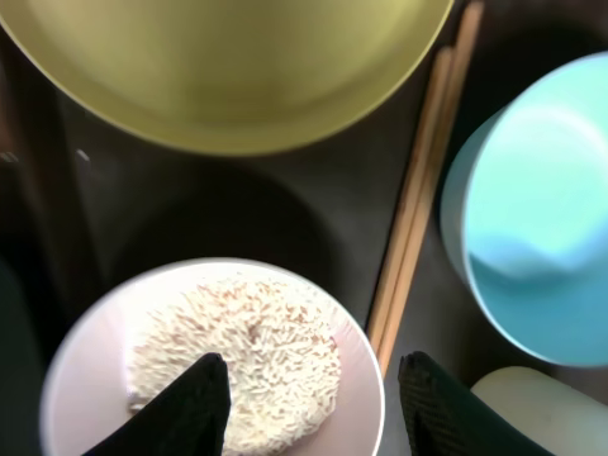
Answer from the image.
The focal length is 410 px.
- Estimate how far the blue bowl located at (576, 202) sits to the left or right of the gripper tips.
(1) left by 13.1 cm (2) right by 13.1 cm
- (2)
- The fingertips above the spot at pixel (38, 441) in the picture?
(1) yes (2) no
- (1)
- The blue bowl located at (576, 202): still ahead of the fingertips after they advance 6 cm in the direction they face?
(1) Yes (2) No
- (1)
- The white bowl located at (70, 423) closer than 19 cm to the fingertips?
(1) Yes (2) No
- (1)
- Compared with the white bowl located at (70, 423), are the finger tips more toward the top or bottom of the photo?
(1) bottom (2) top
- (2)
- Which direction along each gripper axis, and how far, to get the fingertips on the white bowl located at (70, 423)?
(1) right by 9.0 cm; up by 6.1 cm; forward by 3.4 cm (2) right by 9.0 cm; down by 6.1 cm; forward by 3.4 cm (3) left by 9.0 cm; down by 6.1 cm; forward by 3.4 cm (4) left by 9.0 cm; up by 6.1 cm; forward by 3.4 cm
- (3)
